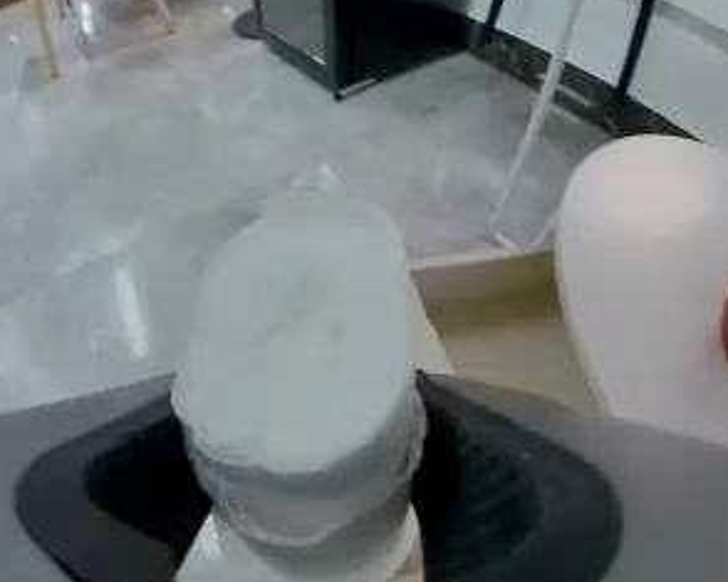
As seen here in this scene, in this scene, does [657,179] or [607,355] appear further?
[657,179]

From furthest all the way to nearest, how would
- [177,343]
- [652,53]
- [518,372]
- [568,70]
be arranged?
[568,70], [652,53], [177,343], [518,372]

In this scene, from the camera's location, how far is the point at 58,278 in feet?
1.66

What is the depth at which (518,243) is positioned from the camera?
0.57m

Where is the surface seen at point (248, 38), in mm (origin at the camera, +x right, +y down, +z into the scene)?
(-351, -777, 951)

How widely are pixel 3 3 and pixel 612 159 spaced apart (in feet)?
12.34

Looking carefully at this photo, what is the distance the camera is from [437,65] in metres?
0.86

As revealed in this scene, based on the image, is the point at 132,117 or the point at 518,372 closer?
the point at 518,372

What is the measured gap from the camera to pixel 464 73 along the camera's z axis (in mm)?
846

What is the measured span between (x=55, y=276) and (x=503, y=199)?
0.71 metres

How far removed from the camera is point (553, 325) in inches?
15.10

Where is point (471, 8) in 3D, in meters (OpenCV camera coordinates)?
(0.307, -0.707, 0.785)

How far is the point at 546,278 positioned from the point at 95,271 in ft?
2.07

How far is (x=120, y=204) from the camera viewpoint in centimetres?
59.2

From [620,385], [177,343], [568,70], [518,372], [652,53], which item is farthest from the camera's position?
[568,70]

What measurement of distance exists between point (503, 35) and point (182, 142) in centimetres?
81.6

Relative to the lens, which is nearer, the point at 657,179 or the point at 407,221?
the point at 657,179

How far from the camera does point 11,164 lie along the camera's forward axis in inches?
25.16

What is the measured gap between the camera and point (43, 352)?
1.461ft

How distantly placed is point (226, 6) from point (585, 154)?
137.6 cm

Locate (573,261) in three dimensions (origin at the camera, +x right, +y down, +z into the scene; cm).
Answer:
(17.5, -1.8, 30.2)

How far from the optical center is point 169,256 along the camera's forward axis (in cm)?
54.2

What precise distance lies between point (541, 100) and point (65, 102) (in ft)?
3.85
